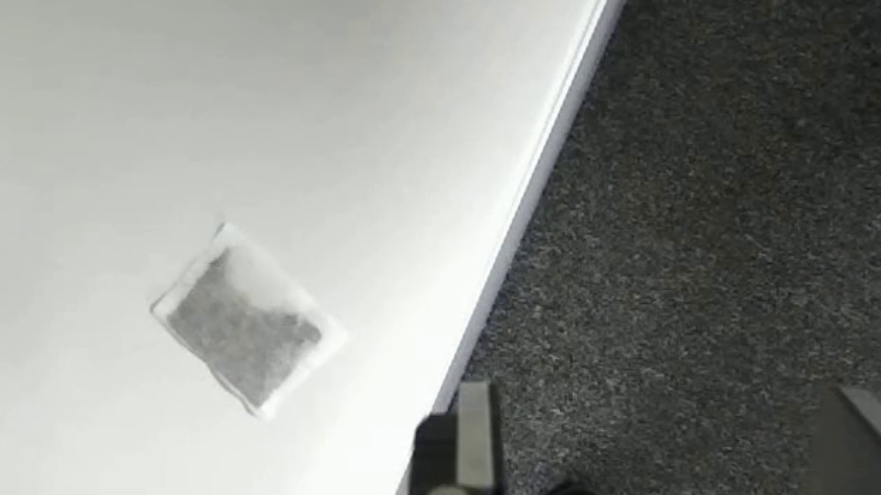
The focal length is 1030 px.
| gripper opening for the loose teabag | 7.7cm |
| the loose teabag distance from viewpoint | 49.4cm |
